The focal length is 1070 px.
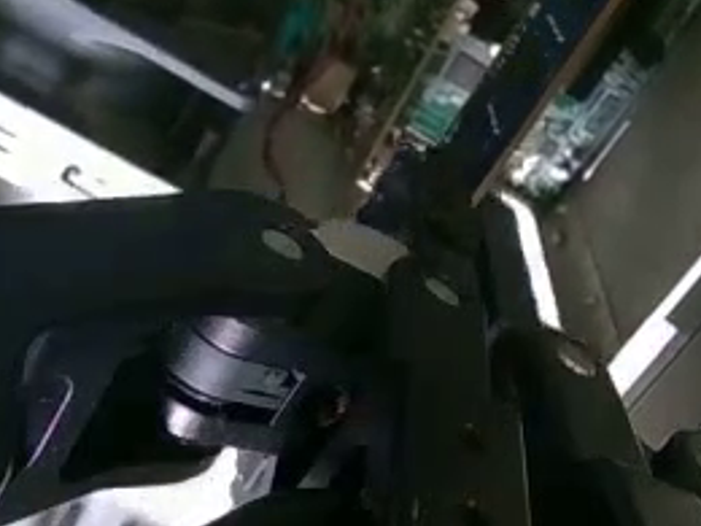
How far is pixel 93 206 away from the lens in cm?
10.2

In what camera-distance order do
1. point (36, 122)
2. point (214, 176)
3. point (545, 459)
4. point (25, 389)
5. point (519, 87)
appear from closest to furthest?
point (25, 389), point (545, 459), point (519, 87), point (36, 122), point (214, 176)

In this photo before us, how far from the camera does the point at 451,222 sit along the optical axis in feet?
0.476

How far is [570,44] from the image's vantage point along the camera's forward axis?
15.2 centimetres

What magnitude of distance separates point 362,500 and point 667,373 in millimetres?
170

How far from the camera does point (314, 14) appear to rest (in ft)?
1.200

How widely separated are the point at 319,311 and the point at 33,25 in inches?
5.58

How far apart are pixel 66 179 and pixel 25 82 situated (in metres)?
0.022

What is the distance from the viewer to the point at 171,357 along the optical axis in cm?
10.4

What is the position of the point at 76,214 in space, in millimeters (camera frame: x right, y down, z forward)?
(-25, -4, 99)

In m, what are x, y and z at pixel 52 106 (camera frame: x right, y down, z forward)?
(-0.061, -0.032, 0.225)

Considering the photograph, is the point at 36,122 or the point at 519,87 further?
the point at 36,122

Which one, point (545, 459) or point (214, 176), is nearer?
point (545, 459)

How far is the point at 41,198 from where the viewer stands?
22.8cm

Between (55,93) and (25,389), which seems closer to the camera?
(25,389)

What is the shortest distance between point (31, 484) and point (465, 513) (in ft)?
0.122

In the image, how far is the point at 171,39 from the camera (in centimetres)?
23.8

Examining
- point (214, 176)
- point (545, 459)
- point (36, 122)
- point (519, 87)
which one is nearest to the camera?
point (545, 459)

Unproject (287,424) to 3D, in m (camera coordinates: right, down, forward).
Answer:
(-0.006, 0.017, 0.110)

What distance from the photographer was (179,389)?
10.5cm

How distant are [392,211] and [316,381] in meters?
0.044

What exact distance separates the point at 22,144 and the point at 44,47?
23 millimetres

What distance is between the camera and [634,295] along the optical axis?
310mm
